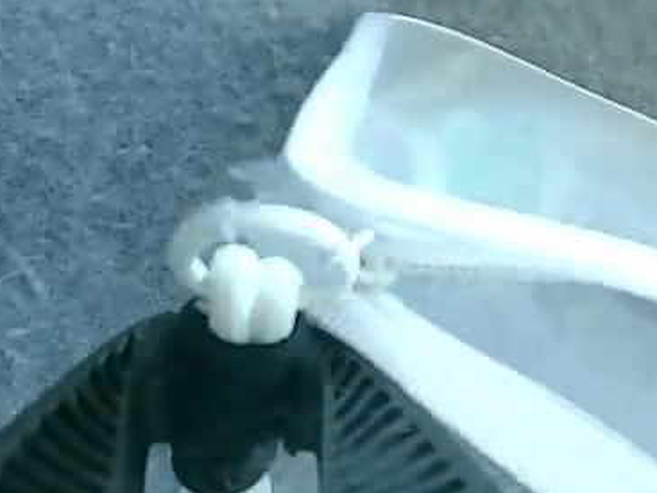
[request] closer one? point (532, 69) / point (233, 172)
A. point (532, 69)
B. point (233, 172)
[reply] B
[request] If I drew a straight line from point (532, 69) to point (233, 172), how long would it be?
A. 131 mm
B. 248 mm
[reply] A
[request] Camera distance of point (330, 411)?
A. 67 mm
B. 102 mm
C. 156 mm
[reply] B
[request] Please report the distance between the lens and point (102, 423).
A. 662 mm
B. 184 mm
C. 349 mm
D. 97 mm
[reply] D
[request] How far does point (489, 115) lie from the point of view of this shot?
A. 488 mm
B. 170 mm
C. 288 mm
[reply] C
